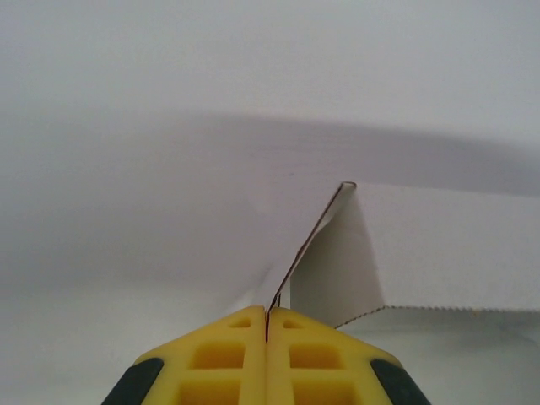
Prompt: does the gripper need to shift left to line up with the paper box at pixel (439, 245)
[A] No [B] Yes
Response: A

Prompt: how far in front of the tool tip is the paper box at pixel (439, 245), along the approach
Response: 0.6 inches

